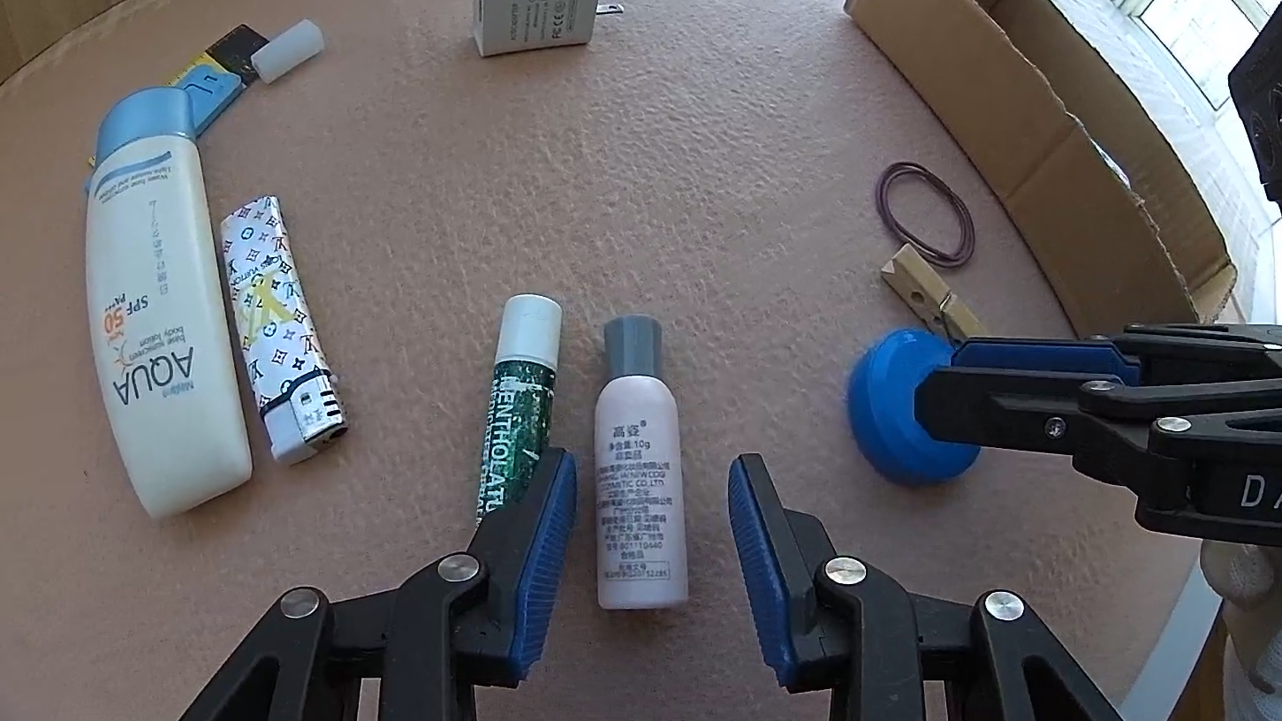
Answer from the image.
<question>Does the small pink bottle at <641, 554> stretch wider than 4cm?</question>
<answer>No.</answer>
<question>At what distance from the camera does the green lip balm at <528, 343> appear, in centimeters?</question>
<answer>I'd estimate 13cm.</answer>
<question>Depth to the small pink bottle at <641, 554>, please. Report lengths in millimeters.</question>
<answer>I'd estimate 108mm.</answer>
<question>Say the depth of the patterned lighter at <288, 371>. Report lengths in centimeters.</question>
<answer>The patterned lighter at <288, 371> sits about 12cm away.</answer>
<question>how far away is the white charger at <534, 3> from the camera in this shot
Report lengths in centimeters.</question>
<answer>Looks like 18cm.</answer>
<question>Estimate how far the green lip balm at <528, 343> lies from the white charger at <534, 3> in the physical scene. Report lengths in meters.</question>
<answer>That's roughly 0.13m.</answer>
